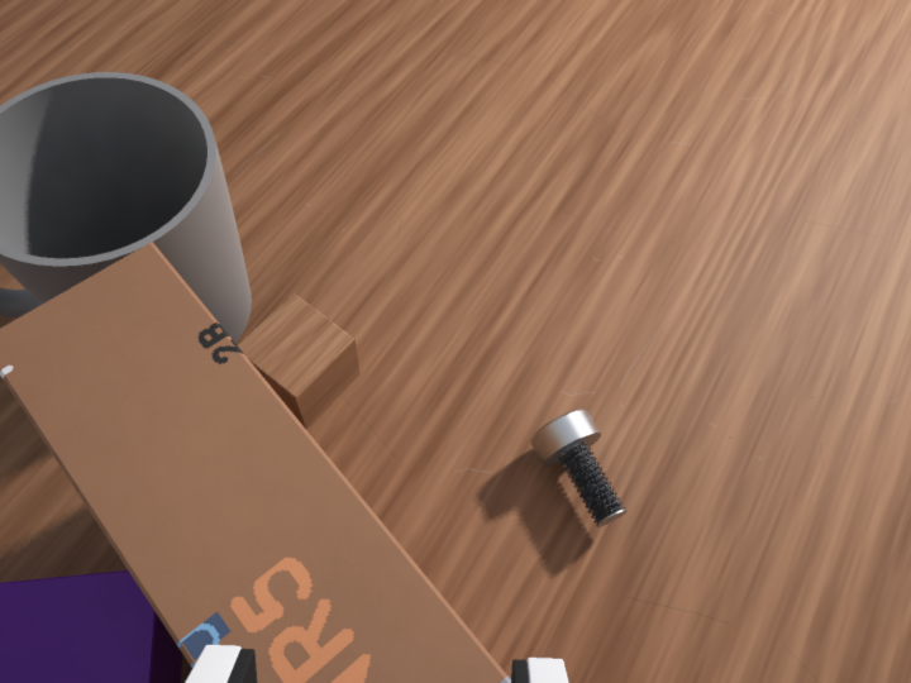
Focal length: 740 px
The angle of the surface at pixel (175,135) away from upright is 3°.
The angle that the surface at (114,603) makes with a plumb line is 90°.
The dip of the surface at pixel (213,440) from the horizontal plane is 0°.
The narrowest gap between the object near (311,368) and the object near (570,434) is 68 mm.
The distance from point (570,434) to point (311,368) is 88 mm.
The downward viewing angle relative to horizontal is 62°.
